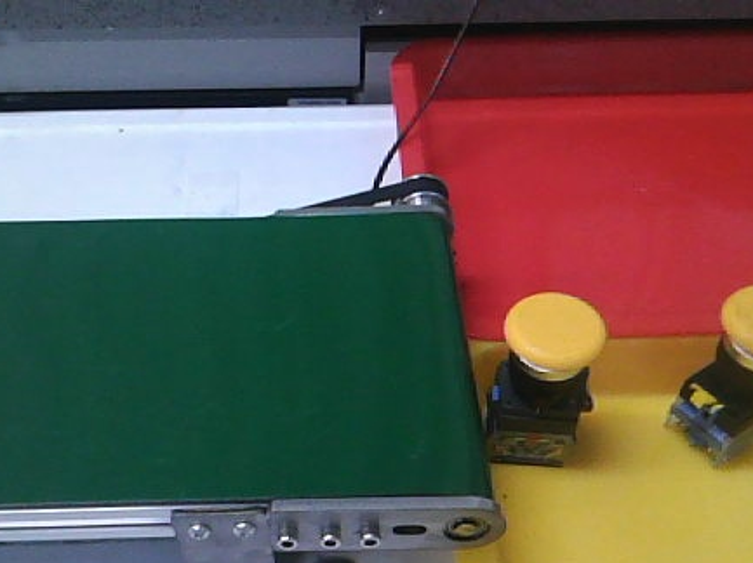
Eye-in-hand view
Operator: Which of the red tray at pixel <639, 172> and the yellow mushroom-cap push button at pixel <539, 400> is the camera farther from? Tell me briefly.
Robot: Farther: the red tray
Operator: For a 2 centimeters opening, is the yellow mushroom-cap push button at pixel <539, 400> narrow enough?
Robot: No
